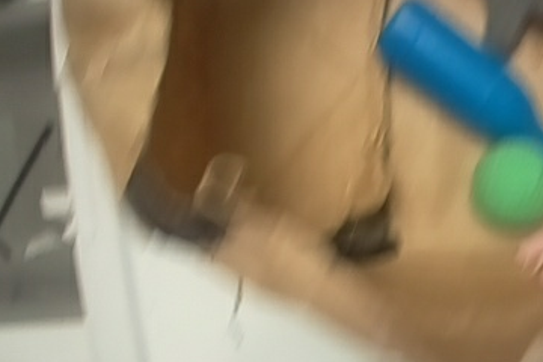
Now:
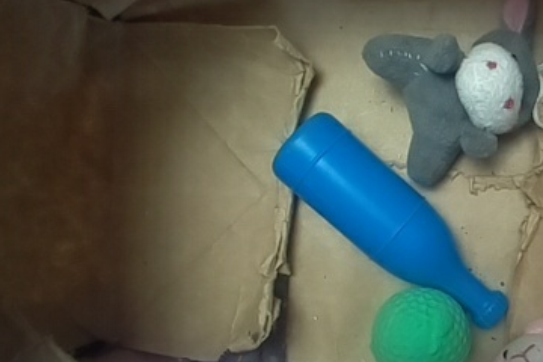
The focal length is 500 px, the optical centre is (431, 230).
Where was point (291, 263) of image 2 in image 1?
[389, 139]
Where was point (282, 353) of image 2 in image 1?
[389, 225]
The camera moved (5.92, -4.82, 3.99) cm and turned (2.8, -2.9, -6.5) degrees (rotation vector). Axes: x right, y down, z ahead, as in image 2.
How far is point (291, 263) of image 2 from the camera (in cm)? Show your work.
Match in image 1: (389, 139)
Lens distortion: small
Without the rotation = (389, 139) rotated by (-2.8, 2.9, 6.5) degrees = (424, 161)
Shift in x = 424 - 291 = 133 px
Pixels from centre = 424 - 431 = -7 px
Depth = (focal length * move right - pixels from centre * move ahead) / shift = (500 * 5.92 - (-7) * 3.99) / 133 = (2960 - (-27.93)) / 133 = 2987.93 / 133 = 22.5 cm
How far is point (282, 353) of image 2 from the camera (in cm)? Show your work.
Match in image 1: (389, 225)
Lens distortion: small
Without the rotation = (389, 225) rotated by (-2.8, 2.9, 6.5) degrees = (414, 246)
Shift in x = 414 - 282 = 132 px
Pixels from centre = 414 - 431 = -17 px
Depth = (focal length * move right - pixels from centre * move ahead) / shift = (500 * 5.92 - (-17) * 3.99) / 132 = (2960 - (-67.83)) / 132 = 3027.83 / 132 = 22.9 cm
